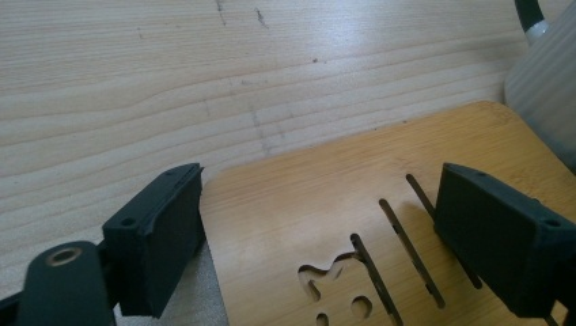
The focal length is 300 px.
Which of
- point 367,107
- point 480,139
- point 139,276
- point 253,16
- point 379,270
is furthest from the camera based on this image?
point 253,16

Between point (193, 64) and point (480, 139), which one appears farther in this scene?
point (193, 64)

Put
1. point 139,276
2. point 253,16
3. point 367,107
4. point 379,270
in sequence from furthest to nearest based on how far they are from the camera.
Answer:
point 253,16, point 367,107, point 379,270, point 139,276

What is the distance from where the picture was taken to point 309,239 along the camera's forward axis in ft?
0.277

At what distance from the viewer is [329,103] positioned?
0.138 m

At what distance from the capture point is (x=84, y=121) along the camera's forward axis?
0.118 metres

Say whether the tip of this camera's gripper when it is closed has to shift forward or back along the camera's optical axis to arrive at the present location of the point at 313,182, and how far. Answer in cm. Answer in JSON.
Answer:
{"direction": "back", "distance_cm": 2.0}

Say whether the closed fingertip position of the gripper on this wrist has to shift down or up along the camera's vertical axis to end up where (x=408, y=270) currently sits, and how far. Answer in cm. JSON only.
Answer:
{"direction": "down", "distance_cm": 2.3}

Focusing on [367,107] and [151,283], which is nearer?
[151,283]

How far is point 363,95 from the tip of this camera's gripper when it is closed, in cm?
5.7

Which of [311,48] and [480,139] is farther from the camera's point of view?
[311,48]

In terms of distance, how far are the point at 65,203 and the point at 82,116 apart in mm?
38

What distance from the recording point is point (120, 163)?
4.36 inches

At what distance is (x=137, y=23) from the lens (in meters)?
0.151

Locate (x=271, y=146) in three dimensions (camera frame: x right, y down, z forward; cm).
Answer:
(-0.7, -0.7, 12.3)

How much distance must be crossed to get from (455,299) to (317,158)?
0.182 feet

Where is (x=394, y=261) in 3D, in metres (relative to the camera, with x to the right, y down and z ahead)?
(0.030, 0.028, 0.083)

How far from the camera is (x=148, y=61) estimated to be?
0.455ft

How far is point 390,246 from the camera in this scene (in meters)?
0.085

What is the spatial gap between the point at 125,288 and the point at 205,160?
0.198ft

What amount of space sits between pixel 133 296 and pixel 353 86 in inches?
4.96

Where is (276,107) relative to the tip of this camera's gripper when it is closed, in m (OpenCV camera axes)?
(-0.015, -0.032, 0.020)

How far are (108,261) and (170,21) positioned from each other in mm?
137

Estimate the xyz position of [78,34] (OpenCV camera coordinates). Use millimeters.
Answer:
(-103, -62, 142)

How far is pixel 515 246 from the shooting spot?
0.199ft

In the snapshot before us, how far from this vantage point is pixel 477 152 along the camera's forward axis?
4.15 inches
